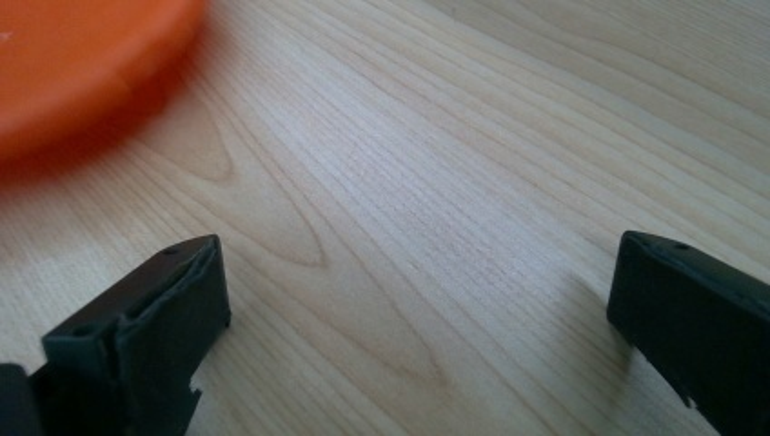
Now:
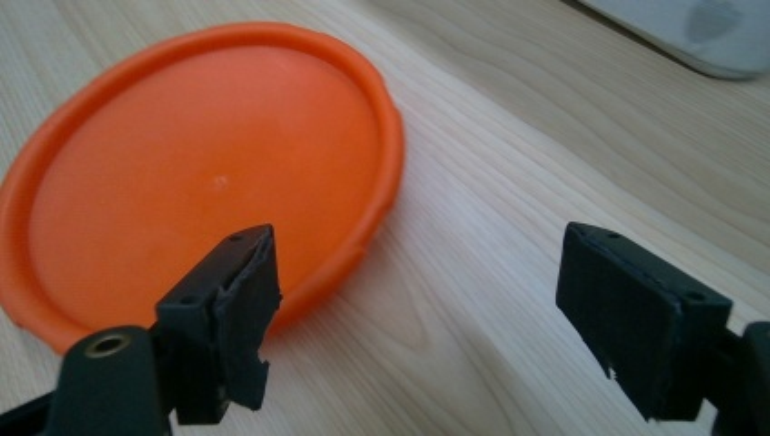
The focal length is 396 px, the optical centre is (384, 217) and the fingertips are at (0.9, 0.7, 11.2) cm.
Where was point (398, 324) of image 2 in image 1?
[201, 159]
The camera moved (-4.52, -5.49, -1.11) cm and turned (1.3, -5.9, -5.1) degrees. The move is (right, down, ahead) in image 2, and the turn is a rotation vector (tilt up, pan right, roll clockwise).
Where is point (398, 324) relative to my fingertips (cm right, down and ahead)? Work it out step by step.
Same point in image 1: (201, 159)
Lens distortion: small
Without the rotation = (201, 159) rotated by (-1.3, 5.9, 5.1) degrees = (254, 157)
Disparity in y = 157 - 324 = -167 px
Pixels from centre = 157 - 217 = -60 px
Depth = (focal length * move down - pixels from centre * move ahead) / disparity = (396 * (-5.49) - (-60) * (-1.11)) / (-167) = (-2174.04 - 66.6) / (-167) = -2240.64 / (-167) = 13.4 cm
Right of the camera = (x - centre x) * depth / focal length = (398 - 384) * 13.4 / 396 = 0.5 cm
Down from the camera = (y - centre y) * depth / focal length = (324 - 217) * 13.4 / 396 = 3.6 cm
From the fingertips = (right, down, depth) - fingertips = (0.5, 3.6, 13.4) - (0.9, 0.7, 11.2) = (-0.4, 2.9, 2.2) cm
Would closing now pinch that exact spot? no
